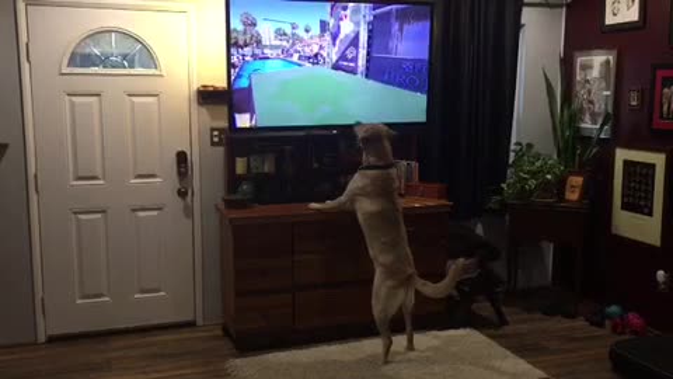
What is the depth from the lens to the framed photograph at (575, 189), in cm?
449.8
